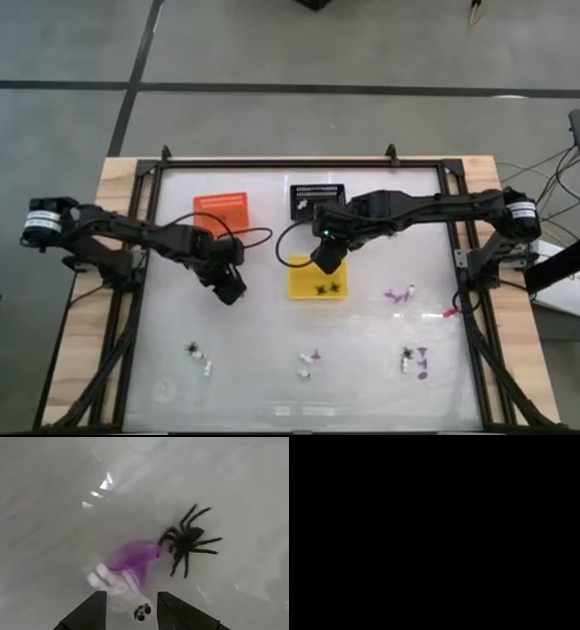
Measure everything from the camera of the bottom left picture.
**Question:** To grab the black spider seen at (189, 544), do I steer left or right?
**Answer:** right

**Question:** From the gripper's perspective, how far above or below its aim is the black spider seen at (189, 544)? Give it in centimeters. Digits only. Count up as positive.
**Answer:** 2

